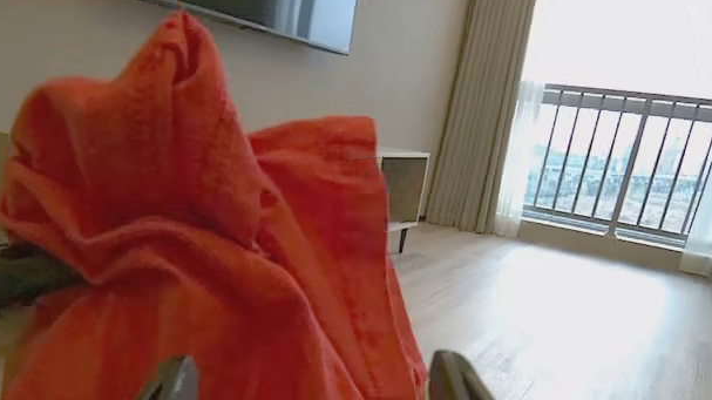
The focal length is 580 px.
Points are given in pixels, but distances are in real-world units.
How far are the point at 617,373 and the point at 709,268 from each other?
185.4cm

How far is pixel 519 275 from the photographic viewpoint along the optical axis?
2.652m

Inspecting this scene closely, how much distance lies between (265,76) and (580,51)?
210.4 centimetres

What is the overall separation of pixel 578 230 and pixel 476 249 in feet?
2.574

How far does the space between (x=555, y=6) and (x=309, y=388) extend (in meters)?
3.757

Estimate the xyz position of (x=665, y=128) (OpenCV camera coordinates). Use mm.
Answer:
(1696, -379, 3407)

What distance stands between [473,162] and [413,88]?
62.6 centimetres

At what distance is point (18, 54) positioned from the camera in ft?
4.762

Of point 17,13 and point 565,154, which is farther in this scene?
point 565,154

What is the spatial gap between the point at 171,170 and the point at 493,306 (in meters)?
2.081

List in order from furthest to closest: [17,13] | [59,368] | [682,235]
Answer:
[682,235] > [17,13] > [59,368]

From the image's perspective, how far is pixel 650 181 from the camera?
135.81 inches

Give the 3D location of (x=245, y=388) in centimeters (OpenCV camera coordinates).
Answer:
(-2.9, 5.0, 14.8)

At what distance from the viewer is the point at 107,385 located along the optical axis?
0.481ft

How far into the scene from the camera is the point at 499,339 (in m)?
1.802

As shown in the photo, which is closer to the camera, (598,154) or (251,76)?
(251,76)

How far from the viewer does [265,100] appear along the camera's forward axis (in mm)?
2292

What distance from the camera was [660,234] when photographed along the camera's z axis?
11.183 ft

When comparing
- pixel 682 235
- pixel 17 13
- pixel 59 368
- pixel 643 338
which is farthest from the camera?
pixel 682 235

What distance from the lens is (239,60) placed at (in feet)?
6.983

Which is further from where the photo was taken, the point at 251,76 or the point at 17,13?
the point at 251,76

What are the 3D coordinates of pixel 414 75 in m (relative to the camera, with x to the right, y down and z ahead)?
(0.308, -0.655, 3.279)

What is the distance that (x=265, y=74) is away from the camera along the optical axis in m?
2.268
